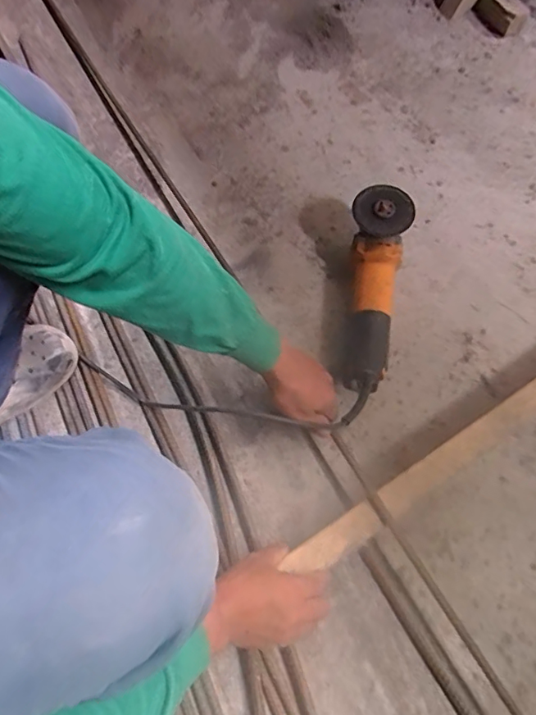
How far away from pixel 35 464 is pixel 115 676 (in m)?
0.12

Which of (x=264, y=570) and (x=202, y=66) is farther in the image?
(x=202, y=66)

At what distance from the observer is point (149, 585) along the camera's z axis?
0.831 ft

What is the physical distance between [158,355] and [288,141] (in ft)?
1.50

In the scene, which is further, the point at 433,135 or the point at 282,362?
the point at 433,135

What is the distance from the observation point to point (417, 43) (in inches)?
38.50

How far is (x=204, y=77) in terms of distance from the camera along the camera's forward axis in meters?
0.95

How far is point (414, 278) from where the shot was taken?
75.9 cm

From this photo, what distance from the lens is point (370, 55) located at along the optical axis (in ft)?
3.17

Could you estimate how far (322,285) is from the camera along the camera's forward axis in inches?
29.97

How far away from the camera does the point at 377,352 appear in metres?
0.64

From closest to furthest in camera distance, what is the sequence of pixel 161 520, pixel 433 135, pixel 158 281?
pixel 161 520
pixel 158 281
pixel 433 135

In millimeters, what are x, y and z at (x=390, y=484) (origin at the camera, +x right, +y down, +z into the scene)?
(148, 152, 600)

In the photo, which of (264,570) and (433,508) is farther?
(433,508)

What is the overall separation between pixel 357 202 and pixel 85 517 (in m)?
0.59

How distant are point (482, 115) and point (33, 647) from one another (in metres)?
1.00

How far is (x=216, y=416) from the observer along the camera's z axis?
2.239 feet

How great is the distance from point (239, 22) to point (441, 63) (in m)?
0.41

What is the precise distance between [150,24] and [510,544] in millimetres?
1129

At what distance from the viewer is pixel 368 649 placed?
562mm

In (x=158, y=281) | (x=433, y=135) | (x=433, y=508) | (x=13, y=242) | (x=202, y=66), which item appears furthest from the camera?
(x=202, y=66)

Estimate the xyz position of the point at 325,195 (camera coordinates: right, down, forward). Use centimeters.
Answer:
(9.5, -26.7, 82.1)

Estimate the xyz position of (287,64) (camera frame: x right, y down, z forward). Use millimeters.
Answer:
(37, -564, 959)
